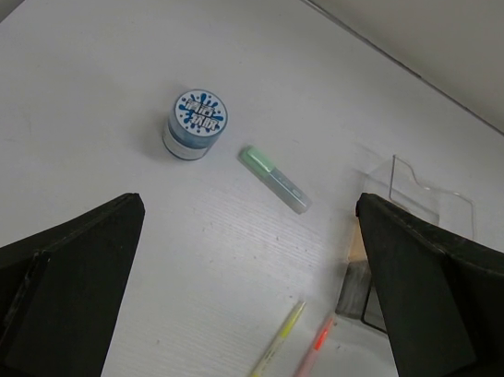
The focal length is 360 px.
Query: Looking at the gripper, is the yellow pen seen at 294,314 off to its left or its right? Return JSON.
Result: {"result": "right"}
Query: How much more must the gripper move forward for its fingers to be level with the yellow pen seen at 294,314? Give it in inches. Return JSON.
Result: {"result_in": 2.0}
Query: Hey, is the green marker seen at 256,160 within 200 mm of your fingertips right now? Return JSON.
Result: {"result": false}
